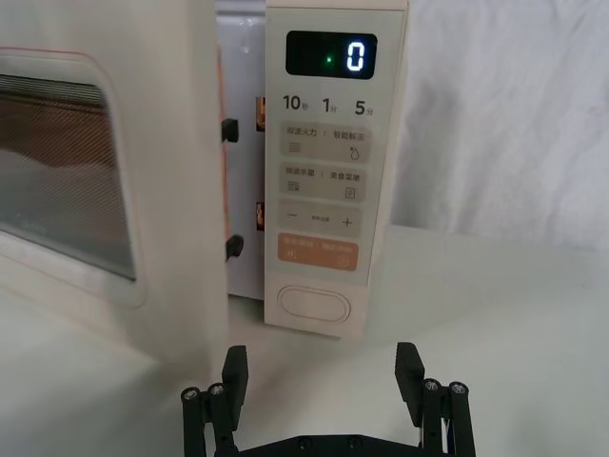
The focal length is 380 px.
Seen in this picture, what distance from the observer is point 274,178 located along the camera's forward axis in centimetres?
25.5

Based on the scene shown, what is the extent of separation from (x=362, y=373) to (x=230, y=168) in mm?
182

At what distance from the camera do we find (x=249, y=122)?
24.8 centimetres

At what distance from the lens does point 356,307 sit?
284mm

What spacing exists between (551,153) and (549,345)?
33.2 cm

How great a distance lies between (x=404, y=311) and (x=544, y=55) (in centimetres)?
41.1

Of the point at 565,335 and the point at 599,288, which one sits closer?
the point at 565,335

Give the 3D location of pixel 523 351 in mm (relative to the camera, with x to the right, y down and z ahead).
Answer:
(187, 103, 315)

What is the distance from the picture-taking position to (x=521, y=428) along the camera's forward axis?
249 mm

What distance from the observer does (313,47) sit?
0.21 meters

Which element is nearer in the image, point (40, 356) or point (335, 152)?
point (335, 152)

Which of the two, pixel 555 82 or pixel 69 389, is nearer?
pixel 69 389

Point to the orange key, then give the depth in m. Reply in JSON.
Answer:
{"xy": [319, 253], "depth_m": 0.271}

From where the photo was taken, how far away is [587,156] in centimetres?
52.8

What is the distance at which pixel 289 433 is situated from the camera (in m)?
0.24

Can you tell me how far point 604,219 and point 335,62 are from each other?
554mm

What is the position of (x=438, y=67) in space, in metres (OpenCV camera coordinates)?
(0.192, -0.233, 0.531)

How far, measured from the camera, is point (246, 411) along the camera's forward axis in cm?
24.9
